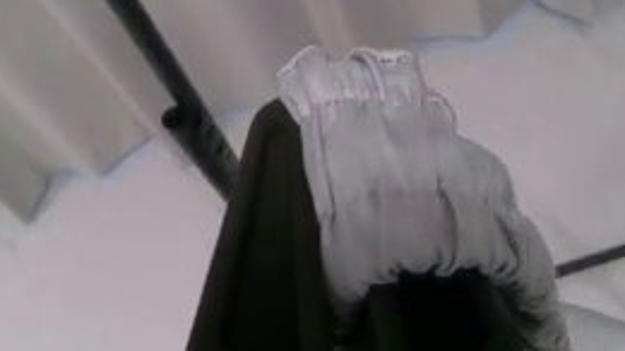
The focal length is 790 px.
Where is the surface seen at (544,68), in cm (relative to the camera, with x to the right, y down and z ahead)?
(42.1, -19.9, 147.8)

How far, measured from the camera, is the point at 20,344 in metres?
1.48

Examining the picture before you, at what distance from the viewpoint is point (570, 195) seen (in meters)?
1.34

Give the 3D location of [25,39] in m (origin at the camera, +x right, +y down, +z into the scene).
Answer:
(-0.509, -0.238, 1.325)

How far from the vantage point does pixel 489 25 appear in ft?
5.00

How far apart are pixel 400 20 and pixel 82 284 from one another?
80.1cm

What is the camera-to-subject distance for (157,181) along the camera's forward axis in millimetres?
1595

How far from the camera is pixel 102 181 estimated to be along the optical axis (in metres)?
1.64

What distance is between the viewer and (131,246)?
152.6 cm

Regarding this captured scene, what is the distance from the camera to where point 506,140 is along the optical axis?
141.7 centimetres

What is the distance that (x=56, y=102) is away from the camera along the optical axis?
4.802 feet

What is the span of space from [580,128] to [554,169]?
0.305 feet

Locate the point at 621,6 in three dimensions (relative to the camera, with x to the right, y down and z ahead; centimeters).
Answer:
(57.3, -32.0, 150.4)

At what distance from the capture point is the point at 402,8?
4.878 feet
